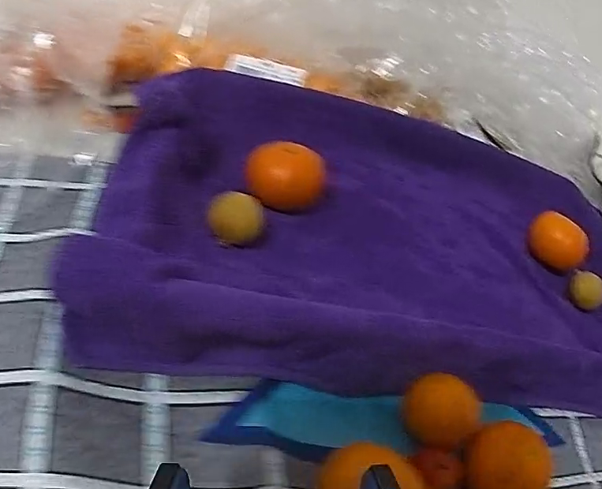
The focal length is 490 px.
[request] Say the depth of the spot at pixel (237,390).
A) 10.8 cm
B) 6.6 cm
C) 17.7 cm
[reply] C
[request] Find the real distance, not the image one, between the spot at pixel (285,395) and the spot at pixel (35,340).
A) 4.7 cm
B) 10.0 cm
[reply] B
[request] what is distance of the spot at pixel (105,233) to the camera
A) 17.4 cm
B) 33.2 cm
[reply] A
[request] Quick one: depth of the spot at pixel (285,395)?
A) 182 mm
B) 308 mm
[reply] A
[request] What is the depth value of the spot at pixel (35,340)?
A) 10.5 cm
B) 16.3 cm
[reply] B
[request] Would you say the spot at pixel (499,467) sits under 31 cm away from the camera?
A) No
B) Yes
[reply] B
